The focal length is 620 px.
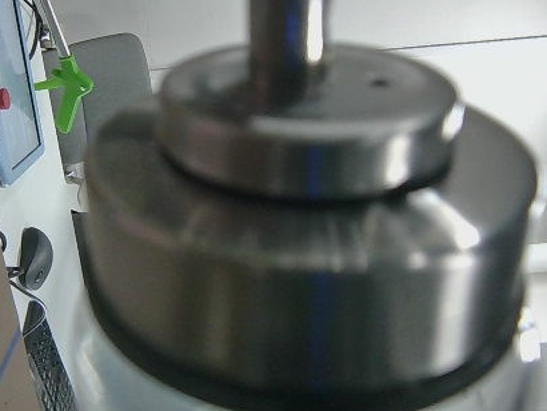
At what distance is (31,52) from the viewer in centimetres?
103.4

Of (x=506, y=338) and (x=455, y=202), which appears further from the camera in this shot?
(x=506, y=338)

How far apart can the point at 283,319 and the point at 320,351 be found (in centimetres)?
1.9

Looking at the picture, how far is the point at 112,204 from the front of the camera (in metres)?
0.242

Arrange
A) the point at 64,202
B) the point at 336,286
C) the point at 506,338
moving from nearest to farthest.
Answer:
the point at 336,286
the point at 506,338
the point at 64,202

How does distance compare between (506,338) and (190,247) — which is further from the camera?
(506,338)

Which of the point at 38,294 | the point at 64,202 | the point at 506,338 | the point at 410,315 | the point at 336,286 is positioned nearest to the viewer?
the point at 336,286

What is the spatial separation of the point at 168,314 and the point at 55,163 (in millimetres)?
1055

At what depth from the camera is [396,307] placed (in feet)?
0.756

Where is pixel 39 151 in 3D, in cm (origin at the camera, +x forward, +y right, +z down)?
(98.0, -38.3, -8.8)

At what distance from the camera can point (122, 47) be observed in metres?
2.013

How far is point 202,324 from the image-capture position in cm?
22.3

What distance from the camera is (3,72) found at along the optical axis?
85.0 cm

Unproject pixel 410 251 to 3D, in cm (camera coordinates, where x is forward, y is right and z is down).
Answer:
(23.5, 5.0, 1.7)

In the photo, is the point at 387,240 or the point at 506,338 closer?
the point at 387,240

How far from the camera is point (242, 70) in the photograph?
0.892 feet

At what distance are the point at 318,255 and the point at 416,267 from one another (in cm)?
4.1

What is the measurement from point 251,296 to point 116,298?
0.064 meters

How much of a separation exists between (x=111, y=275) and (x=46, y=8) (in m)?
0.808

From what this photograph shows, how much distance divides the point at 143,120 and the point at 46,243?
0.755 m

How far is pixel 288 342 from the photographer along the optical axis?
0.718ft

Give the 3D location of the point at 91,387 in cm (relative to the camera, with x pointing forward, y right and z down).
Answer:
(26.5, -7.8, 7.8)

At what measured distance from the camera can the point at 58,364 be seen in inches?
41.42
